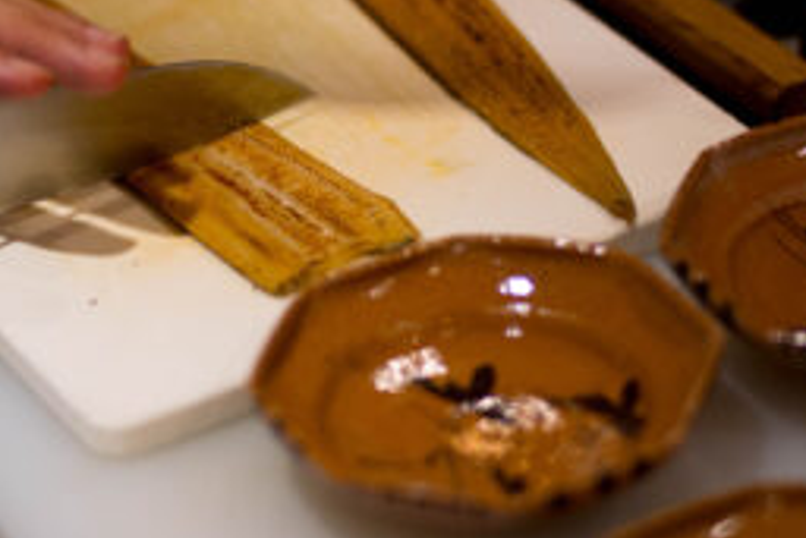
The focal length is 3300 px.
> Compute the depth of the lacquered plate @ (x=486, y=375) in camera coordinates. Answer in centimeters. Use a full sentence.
The distance between the lens and the lacquered plate @ (x=486, y=375) is 99 cm.
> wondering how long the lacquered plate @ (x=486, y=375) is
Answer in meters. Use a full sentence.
The longest visible dimension of the lacquered plate @ (x=486, y=375) is 0.14 m.
